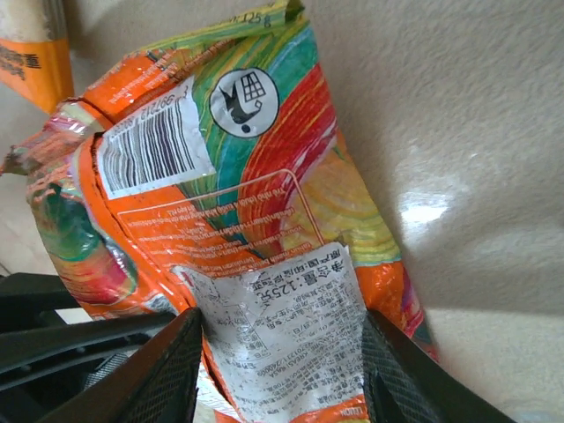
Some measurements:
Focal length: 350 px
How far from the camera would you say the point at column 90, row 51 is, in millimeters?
99
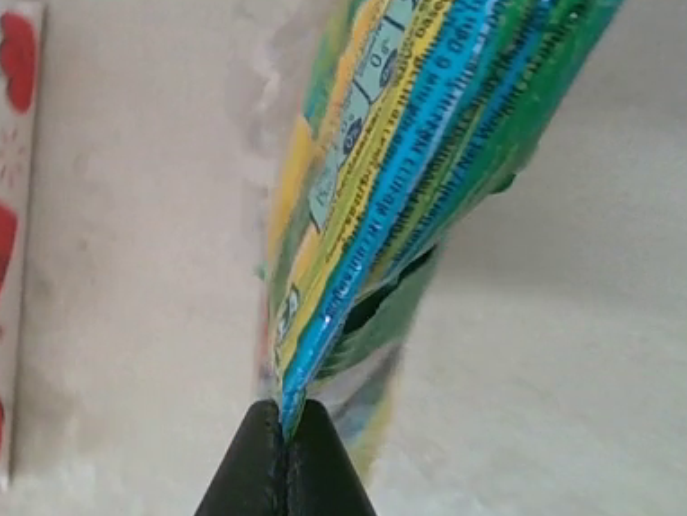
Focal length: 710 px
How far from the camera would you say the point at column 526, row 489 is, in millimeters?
215
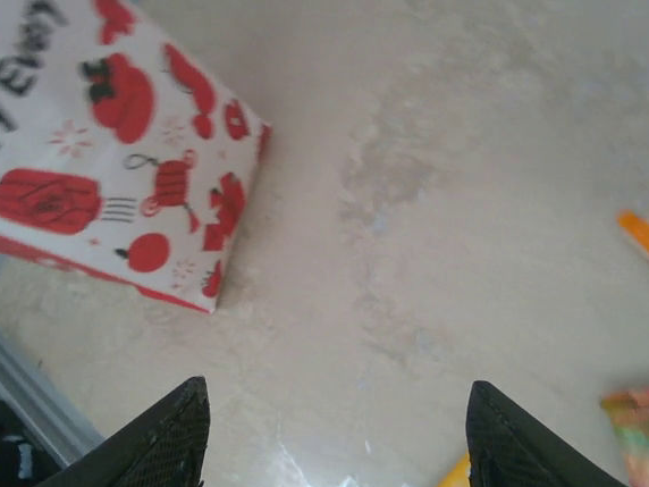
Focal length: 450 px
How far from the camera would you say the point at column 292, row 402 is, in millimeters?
369
